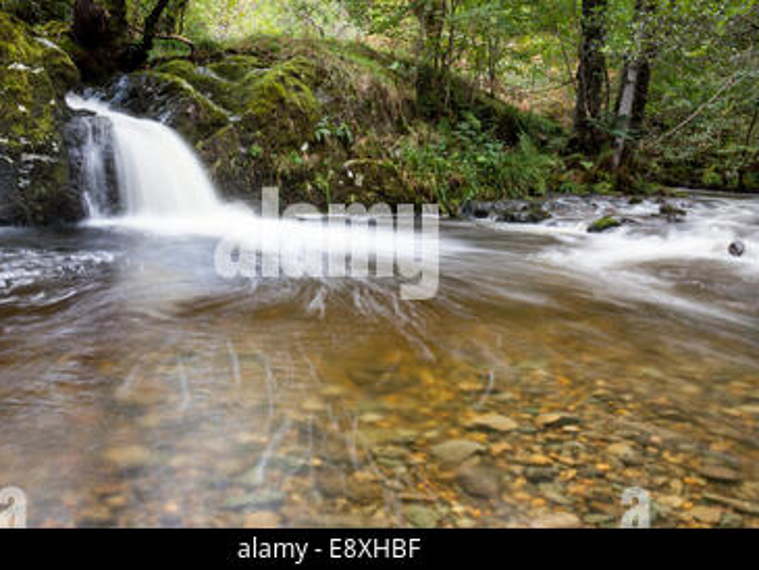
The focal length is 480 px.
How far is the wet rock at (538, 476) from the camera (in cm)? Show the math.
Opposite edges: (524, 475), (557, 473)
Physical span ~ 9.4 cm
Span in the image = sqrt((557 - 524)**2 + (475 - 473)**2) = 33 px
Depth = focal length * physical span / span in the image = 480 * 9.4 / 33 = 136.7 cm
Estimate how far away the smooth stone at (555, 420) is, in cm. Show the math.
Opposite edges: (537, 421), (578, 417)
Physical span ~ 13.8 cm
Span in the image = sqrt((578 - 537)**2 + (421 - 417)**2) = 41 px
Depth = focal length * physical span / span in the image = 480 * 13.8 / 41 = 161.6 cm
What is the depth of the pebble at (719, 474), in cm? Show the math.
Opposite edges: (698, 470), (740, 478)
Physical span ~ 11.2 cm
Span in the image = sqrt((740 - 698)**2 + (478 - 470)**2) = 43 px
Depth = focal length * physical span / span in the image = 480 * 11.2 / 43 = 125.0 cm
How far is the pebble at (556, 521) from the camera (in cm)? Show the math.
Opposite edges: (531, 524), (581, 522)
Physical span ~ 12.4 cm
Span in the image = sqrt((581 - 531)**2 + (524 - 522)**2) = 50 px
Depth = focal length * physical span / span in the image = 480 * 12.4 / 50 = 119.0 cm
